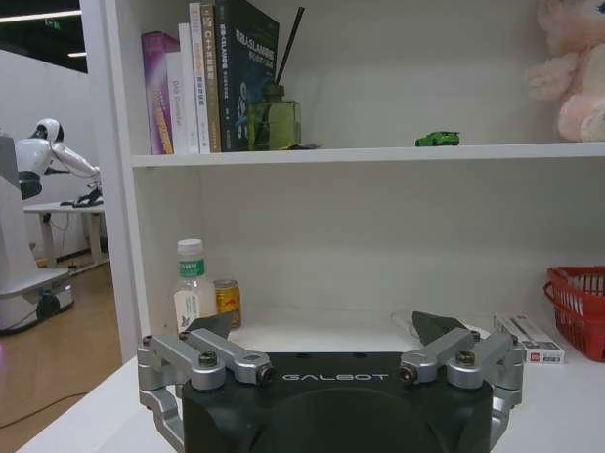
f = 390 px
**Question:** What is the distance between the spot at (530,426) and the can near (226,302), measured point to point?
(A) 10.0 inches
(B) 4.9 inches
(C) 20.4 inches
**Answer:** C

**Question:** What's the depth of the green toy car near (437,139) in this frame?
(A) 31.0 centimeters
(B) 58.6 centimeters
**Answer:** B

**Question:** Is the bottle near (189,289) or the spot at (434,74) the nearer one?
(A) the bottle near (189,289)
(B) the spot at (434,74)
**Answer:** A

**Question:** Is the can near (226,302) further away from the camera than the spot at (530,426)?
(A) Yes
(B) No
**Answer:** A

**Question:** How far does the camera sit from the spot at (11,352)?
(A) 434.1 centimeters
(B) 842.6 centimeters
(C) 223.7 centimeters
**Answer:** C

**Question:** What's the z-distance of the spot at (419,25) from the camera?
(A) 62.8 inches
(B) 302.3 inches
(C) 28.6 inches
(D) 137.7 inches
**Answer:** C

